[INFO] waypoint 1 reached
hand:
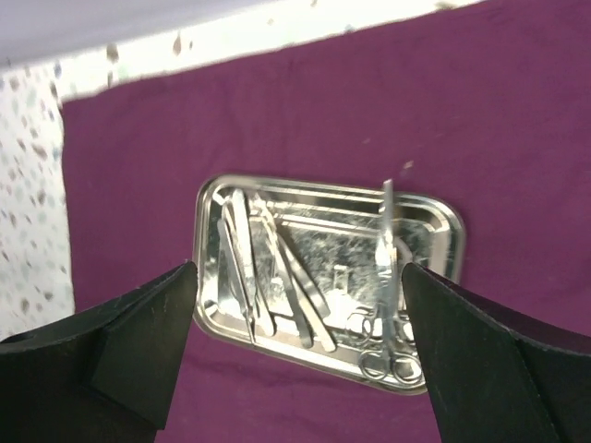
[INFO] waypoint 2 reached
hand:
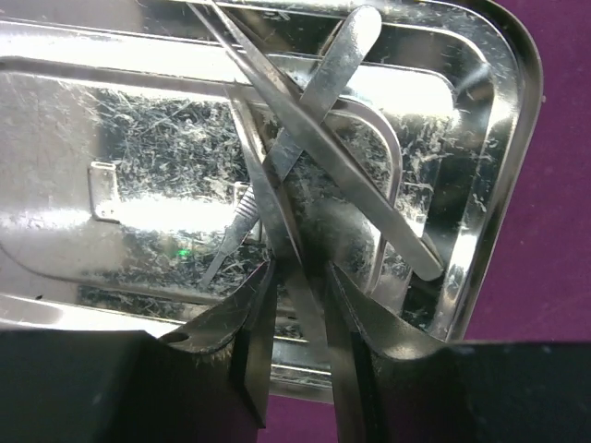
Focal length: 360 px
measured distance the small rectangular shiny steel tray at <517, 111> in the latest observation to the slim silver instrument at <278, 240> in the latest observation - 4 inches
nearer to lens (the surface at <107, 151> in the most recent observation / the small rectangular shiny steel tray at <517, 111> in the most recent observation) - The small rectangular shiny steel tray at <517, 111> in the most recent observation
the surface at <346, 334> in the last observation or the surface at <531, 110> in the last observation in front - The surface at <346, 334> in the last observation
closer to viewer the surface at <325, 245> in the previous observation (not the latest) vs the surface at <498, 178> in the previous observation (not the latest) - The surface at <498, 178> in the previous observation (not the latest)
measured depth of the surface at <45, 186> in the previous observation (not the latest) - 18 inches
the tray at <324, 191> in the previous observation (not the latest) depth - 12 inches
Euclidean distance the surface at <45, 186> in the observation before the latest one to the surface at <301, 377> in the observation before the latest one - 16 inches
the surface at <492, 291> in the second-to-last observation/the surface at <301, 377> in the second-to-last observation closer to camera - The surface at <492, 291> in the second-to-last observation
